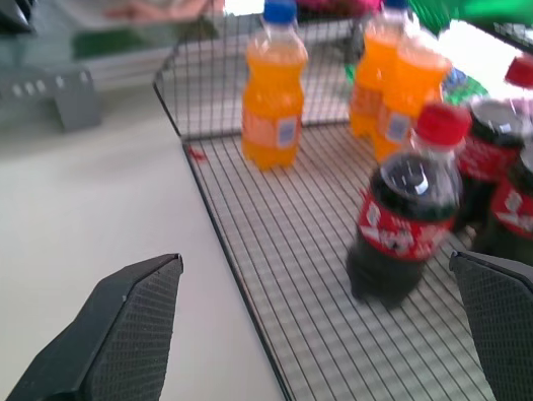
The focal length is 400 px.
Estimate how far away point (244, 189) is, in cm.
40.1
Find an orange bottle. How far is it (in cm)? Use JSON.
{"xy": [278, 56], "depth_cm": 34.3}
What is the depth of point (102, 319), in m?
0.07
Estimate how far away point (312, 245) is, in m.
0.35
